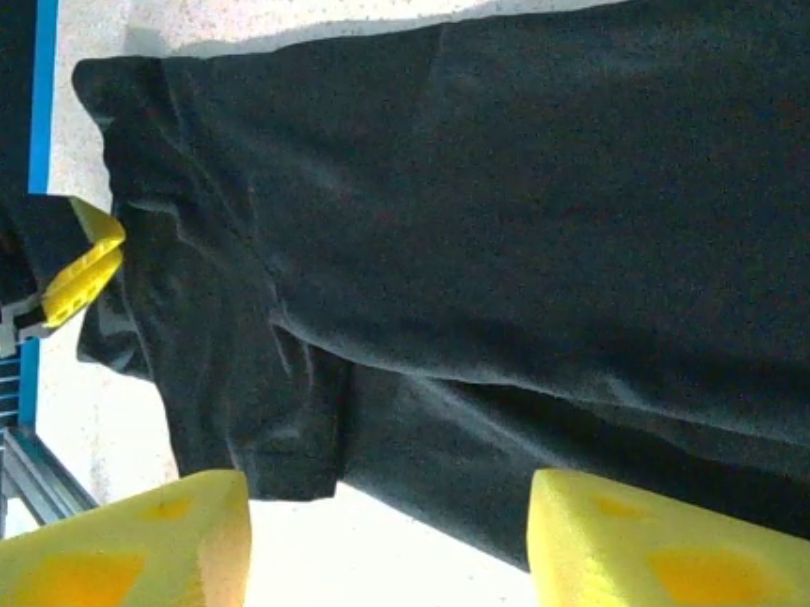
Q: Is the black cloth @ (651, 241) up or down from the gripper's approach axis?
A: down
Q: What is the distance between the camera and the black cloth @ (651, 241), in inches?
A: 9.2
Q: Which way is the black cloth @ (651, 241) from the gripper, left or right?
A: right
